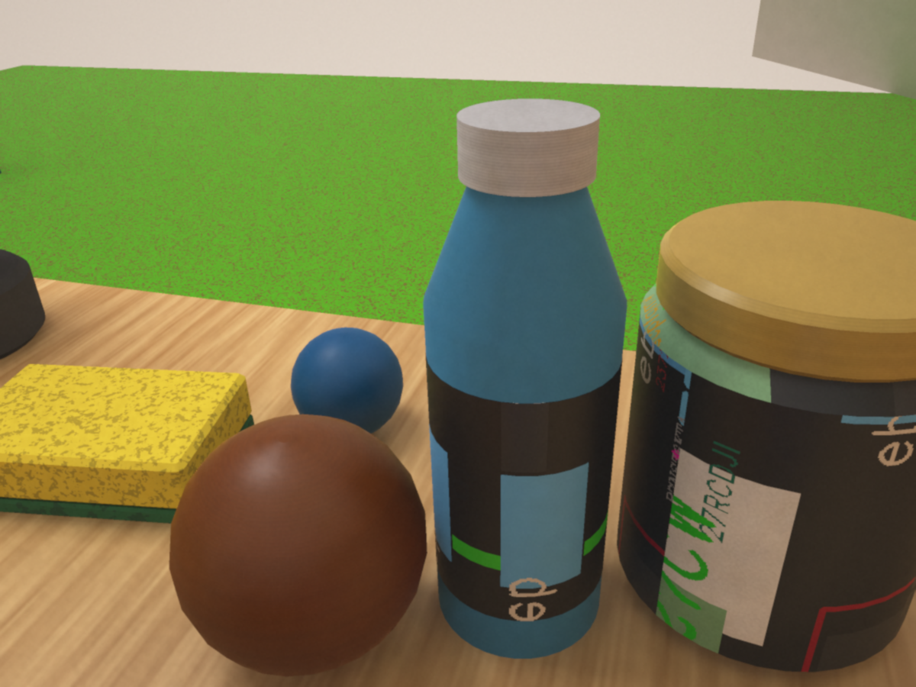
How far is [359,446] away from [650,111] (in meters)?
3.885

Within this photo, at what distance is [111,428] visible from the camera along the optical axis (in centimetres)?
26.5

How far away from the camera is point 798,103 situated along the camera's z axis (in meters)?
3.833

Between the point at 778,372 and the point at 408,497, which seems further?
the point at 408,497

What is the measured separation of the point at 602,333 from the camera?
0.166 m

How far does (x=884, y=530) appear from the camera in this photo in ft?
0.571

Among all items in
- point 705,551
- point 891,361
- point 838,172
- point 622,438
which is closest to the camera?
point 891,361

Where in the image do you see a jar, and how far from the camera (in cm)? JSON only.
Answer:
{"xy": [776, 433], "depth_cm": 16.6}

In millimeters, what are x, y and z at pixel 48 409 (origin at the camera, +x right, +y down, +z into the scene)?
(-148, 24, 277)

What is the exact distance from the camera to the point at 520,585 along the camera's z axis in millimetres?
196

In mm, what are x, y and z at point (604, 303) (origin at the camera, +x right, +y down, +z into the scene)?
(32, -9, 167)

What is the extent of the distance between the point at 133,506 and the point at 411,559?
0.120m

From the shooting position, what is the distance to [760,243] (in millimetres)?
188

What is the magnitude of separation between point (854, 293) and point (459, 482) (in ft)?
0.322

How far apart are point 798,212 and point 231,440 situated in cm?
16.1

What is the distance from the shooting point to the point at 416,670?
20.7 centimetres

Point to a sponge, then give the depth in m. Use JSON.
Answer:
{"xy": [111, 438], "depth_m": 0.260}

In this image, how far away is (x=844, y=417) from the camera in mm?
159

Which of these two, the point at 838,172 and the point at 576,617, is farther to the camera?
the point at 838,172
